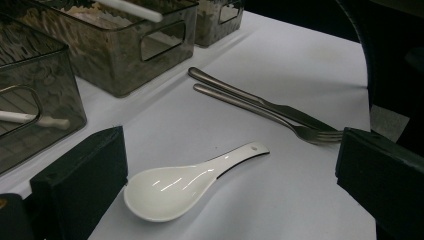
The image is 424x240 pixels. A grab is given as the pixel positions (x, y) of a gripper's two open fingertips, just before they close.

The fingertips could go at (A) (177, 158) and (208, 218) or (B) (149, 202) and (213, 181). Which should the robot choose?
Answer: A

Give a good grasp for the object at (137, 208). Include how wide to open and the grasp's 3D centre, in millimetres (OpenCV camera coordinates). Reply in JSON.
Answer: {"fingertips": [[198, 156], [222, 203]], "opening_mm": 48, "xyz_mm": [-2, 49, 183]}

